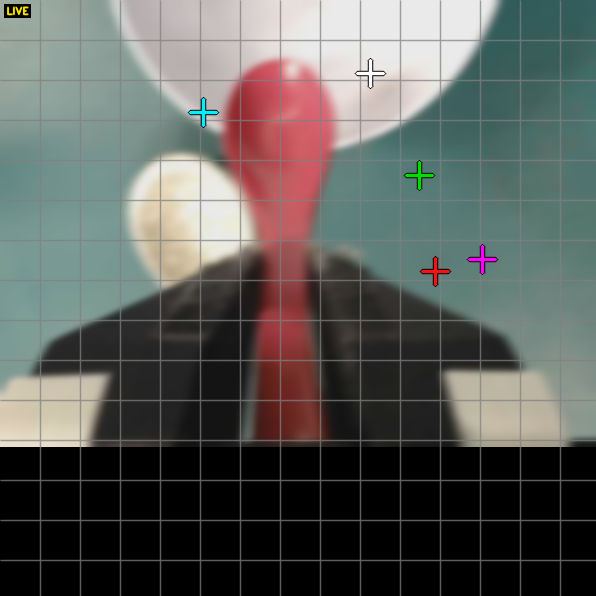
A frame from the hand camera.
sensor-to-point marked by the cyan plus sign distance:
23.8 centimetres
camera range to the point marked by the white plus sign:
24.8 centimetres
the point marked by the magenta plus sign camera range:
30.3 centimetres
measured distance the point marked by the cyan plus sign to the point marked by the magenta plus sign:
15.8 centimetres
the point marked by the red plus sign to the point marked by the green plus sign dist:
5.1 centimetres
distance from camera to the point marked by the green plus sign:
29.5 centimetres
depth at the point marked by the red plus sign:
30.9 centimetres
